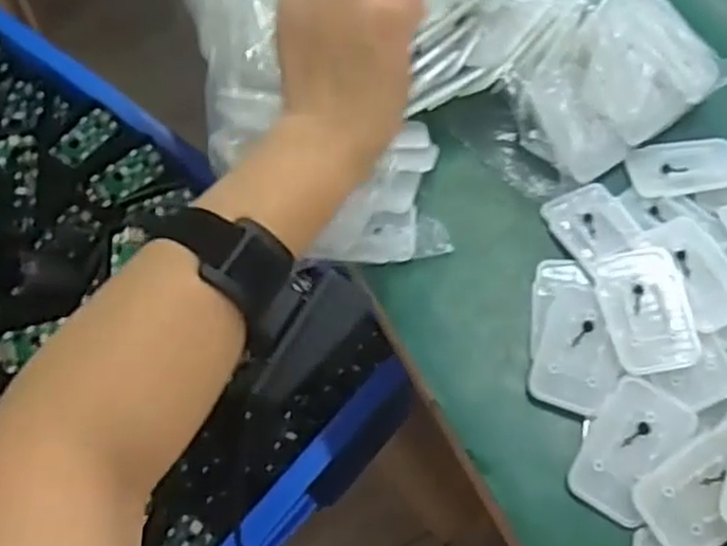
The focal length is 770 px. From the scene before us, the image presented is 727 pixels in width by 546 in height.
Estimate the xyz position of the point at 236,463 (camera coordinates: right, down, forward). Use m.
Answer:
(-0.089, 0.135, 0.557)

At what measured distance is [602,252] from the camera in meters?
0.440

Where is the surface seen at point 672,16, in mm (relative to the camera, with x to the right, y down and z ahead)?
(198, -164, 477)

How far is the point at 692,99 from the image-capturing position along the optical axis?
481 millimetres

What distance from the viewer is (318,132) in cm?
37.8

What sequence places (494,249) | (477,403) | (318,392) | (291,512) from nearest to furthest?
(477,403) < (494,249) < (291,512) < (318,392)

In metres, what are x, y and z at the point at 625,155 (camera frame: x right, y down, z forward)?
(0.165, -0.075, 0.476)

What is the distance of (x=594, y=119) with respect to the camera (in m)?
0.469

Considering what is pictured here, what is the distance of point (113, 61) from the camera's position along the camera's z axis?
112.1 centimetres

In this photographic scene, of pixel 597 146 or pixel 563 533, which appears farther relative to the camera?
pixel 597 146

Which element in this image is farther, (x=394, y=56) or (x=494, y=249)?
(x=494, y=249)

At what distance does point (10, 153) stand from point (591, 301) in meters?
0.460

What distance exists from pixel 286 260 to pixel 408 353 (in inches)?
4.13

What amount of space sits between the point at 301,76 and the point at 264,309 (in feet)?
0.384

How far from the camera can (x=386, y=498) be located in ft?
3.254

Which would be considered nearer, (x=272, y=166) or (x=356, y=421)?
(x=272, y=166)

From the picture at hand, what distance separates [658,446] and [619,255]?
11.0 centimetres

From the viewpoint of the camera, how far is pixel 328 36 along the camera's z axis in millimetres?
375

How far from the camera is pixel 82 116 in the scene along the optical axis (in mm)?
660

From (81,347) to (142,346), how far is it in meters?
0.025

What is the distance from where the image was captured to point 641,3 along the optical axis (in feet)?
1.545

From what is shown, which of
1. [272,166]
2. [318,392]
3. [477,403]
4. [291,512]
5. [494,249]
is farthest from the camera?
[318,392]
